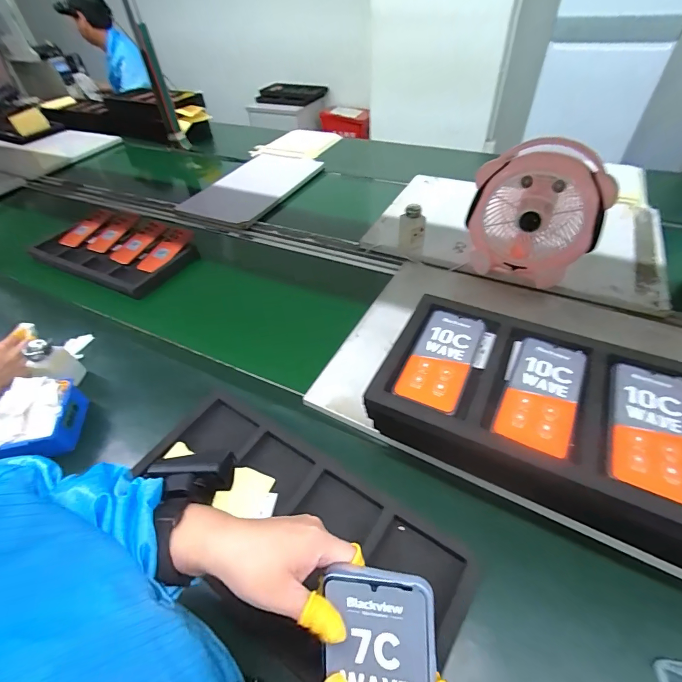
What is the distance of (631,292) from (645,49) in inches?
61.70

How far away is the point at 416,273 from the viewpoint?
0.86m

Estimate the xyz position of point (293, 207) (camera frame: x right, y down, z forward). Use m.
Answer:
(-0.162, -0.457, 1.248)

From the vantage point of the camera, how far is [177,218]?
46.03 inches

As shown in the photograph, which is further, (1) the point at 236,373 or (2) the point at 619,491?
(1) the point at 236,373

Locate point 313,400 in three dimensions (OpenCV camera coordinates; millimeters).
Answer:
(-48, 103, 635)

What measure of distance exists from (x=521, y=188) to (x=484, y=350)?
0.41m

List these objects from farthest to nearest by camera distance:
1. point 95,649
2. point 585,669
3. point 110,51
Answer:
point 110,51
point 585,669
point 95,649

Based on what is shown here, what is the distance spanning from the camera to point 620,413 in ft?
1.36

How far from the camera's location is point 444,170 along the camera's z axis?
132.1 cm

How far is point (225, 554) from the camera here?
0.869ft

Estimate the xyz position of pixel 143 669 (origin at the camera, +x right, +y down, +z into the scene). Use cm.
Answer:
(-10.4, 17.3, 19.2)

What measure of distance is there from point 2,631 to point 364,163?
4.692ft

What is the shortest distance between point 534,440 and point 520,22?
2.34 meters

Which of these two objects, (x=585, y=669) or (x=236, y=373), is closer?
(x=585, y=669)

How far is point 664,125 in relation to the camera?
5.813 ft

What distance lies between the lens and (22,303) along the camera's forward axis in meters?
0.95

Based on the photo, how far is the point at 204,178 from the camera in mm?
1726

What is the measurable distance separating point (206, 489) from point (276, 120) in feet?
8.96

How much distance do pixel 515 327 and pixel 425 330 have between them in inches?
4.89

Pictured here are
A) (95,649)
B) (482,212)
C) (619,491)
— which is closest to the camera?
(95,649)

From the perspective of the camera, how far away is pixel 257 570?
0.26 meters
